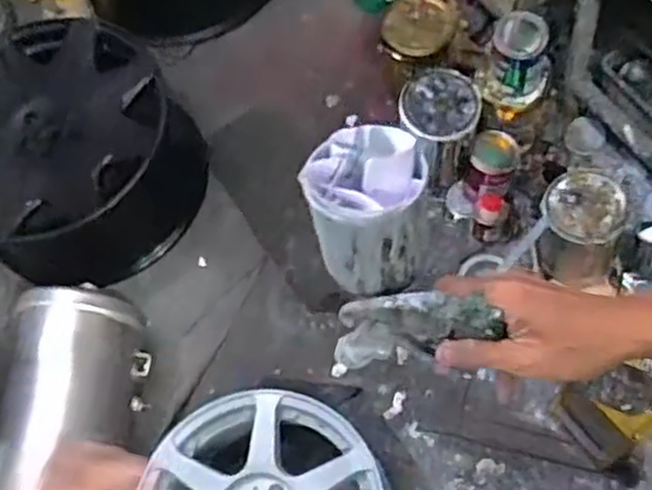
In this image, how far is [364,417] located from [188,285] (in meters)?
0.52

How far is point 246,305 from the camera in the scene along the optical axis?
5.746 ft

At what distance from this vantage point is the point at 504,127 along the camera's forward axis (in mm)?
1667

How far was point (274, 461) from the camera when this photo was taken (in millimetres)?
1336

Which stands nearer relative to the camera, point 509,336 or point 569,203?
point 509,336

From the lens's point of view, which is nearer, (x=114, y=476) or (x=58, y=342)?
(x=114, y=476)

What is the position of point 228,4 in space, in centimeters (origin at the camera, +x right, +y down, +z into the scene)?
(-26.0, -65.8, 215.8)

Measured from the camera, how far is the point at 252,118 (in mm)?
1846

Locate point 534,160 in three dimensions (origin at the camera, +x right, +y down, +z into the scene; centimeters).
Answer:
(51.1, -20.4, 177.7)

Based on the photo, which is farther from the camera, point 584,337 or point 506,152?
point 506,152

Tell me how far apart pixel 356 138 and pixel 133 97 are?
50.96 inches

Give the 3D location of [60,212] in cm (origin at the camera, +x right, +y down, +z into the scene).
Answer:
(-58.7, -6.6, 173.4)

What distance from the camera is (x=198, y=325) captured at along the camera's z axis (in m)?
1.71

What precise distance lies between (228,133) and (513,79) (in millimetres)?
682

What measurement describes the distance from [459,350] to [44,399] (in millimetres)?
1181

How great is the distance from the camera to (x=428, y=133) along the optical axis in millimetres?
1571

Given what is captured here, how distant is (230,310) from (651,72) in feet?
3.50

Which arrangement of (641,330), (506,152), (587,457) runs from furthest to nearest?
(506,152) → (587,457) → (641,330)

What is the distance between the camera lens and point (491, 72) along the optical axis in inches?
61.93

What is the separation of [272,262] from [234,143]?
0.29m

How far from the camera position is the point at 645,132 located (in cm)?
156.4

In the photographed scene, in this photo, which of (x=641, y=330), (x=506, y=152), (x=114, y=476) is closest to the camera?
(x=641, y=330)

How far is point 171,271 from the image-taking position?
1734 mm
